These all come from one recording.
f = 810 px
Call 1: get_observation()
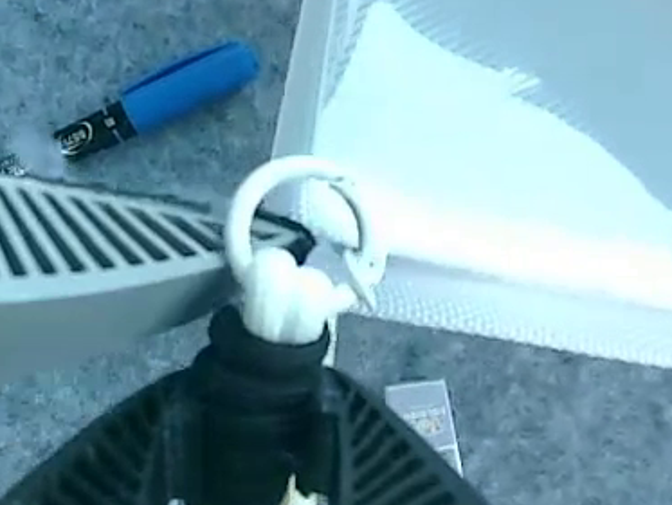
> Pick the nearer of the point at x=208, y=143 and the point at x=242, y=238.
the point at x=242, y=238
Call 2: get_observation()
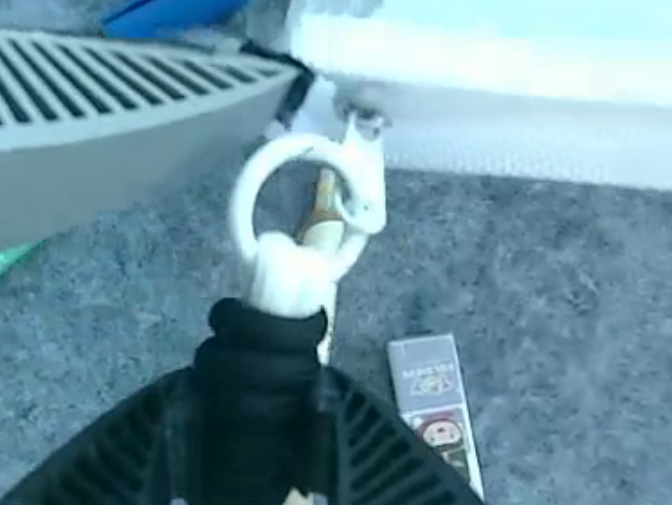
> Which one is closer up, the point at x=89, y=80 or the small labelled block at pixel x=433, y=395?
the point at x=89, y=80
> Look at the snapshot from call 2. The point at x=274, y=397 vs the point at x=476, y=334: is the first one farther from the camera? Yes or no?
no
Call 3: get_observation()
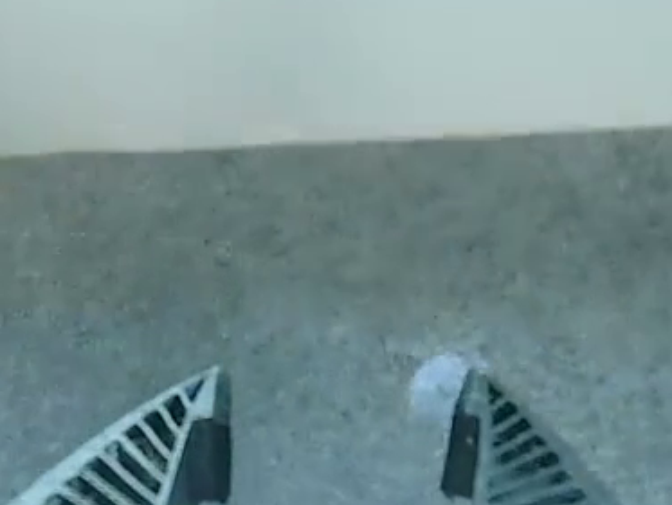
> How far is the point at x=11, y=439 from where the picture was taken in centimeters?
38 cm
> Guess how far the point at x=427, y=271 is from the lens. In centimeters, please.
39 cm
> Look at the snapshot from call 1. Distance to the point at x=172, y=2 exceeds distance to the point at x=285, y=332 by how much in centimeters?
12 cm
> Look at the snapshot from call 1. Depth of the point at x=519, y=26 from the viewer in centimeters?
25 cm
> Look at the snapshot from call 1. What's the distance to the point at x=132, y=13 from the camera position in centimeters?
24 cm
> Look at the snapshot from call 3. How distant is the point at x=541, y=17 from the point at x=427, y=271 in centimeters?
13 cm
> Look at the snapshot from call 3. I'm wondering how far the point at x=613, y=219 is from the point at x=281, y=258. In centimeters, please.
16 cm
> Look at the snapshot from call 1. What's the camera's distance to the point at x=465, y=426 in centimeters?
23 cm
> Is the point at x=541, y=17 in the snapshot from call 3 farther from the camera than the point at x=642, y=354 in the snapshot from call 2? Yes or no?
yes
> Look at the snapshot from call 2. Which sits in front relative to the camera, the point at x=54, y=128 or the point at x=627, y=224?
the point at x=54, y=128
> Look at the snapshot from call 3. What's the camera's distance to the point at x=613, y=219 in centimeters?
39 cm
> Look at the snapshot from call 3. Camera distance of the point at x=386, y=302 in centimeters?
39 cm
